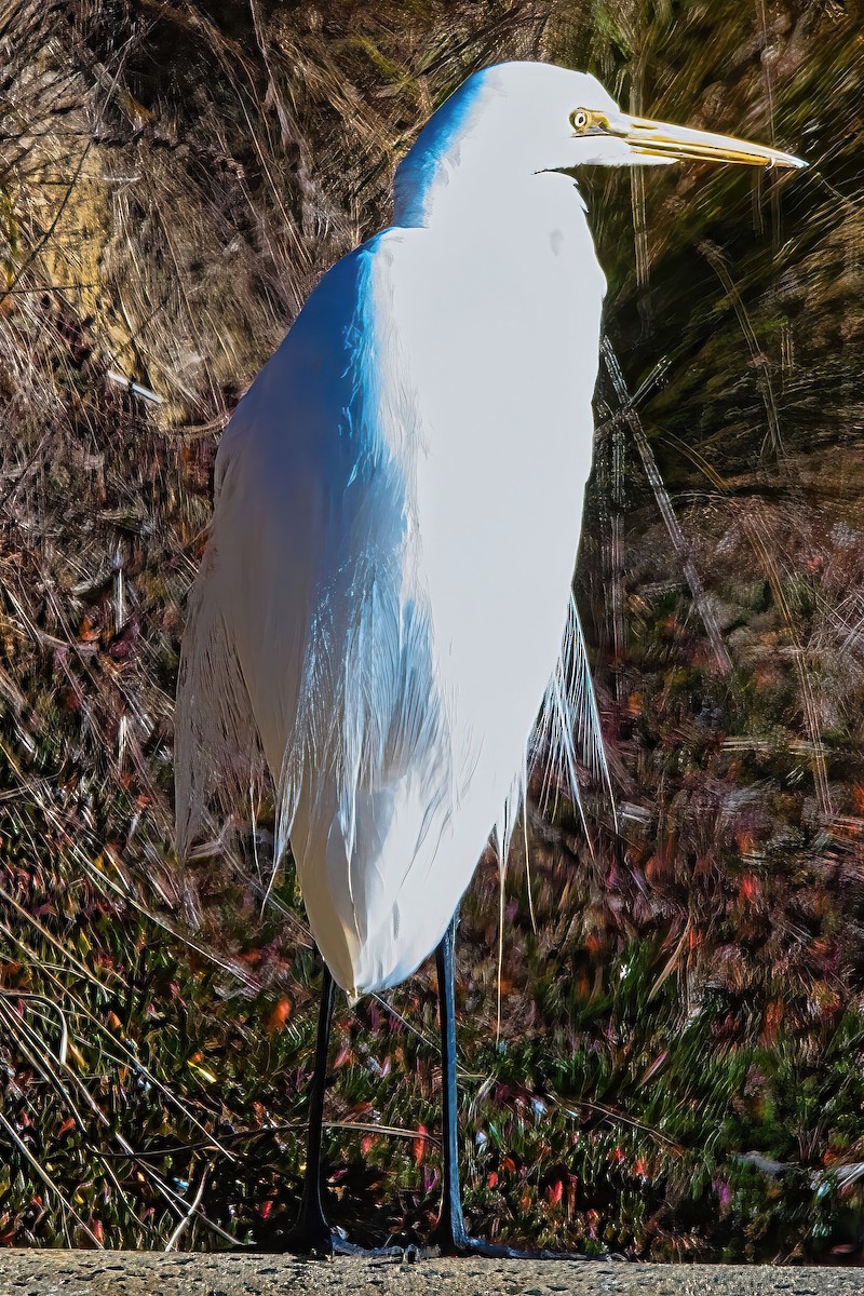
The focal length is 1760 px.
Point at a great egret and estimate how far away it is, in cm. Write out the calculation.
Location: (413, 534)
Opposite edges: (304, 1242), (521, 63)
Size in the image = √((521 − 304)² + (1242 − 63)²) = 1199 px
Real size ≈ 70.0 cm
Depth = focal length × real size ÷ size in the image = 1760 × 70.0 ÷ 1199 = 102.8 cm
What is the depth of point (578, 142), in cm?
110.9
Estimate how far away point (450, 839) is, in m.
1.047
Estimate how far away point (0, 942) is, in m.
1.334
